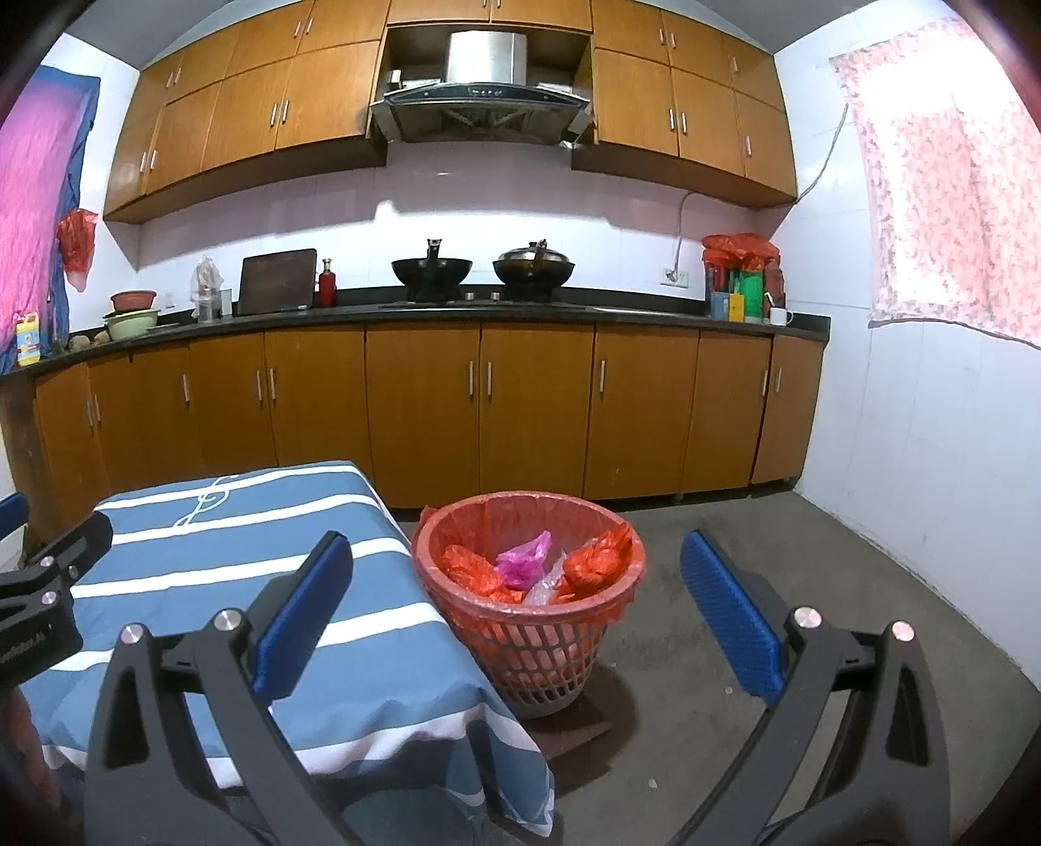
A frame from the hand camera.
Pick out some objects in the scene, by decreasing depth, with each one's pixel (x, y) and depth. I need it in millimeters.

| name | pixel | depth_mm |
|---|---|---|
| red bottle | [327, 295] | 1597 |
| red plastic bag | [749, 252] | 1582 |
| dark cutting board | [283, 280] | 1562 |
| white mug | [777, 316] | 1536 |
| black wok | [533, 272] | 1413 |
| black wok | [432, 278] | 1376 |
| range hood | [484, 94] | 1108 |
| purple plastic bag | [521, 567] | 523 |
| red plastic bag | [469, 570] | 491 |
| red plastic bag | [596, 566] | 448 |
| red plastic basket | [539, 659] | 401 |

